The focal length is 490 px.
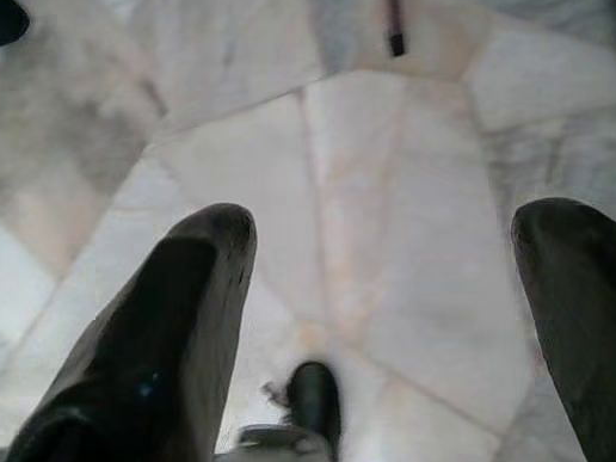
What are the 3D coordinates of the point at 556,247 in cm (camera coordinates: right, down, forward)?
(4.2, 0.3, 8.0)

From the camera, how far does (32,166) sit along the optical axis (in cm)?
75.8

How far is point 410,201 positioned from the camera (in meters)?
0.668

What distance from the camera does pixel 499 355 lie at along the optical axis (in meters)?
0.636

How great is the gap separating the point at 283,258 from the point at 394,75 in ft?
1.008

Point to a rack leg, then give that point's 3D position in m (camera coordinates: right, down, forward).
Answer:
(392, 8), at (0.114, -0.299, 0.639)

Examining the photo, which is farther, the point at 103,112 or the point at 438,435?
the point at 103,112

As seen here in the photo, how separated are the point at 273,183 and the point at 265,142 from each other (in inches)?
2.41

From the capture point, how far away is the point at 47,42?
31.35 inches

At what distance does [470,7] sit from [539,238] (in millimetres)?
743

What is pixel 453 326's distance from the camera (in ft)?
2.116

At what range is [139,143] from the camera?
726 mm

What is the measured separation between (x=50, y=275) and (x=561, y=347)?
0.766 meters

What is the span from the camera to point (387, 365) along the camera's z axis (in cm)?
64.8

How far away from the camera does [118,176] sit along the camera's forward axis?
72.4 cm

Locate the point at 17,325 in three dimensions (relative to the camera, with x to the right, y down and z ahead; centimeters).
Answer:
(-42.2, 13.7, 71.8)
